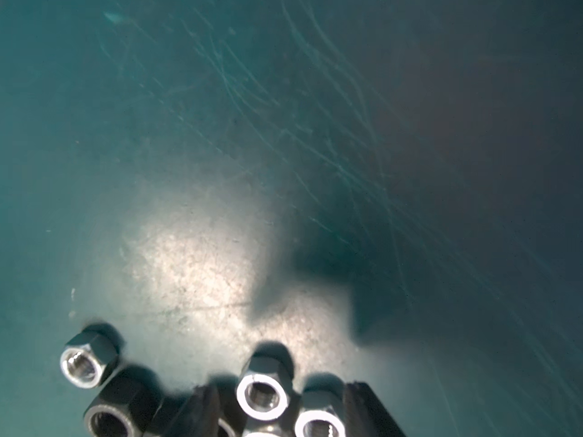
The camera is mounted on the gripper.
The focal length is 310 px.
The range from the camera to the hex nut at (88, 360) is 0.127 metres.
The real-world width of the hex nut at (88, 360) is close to 0.020 metres.
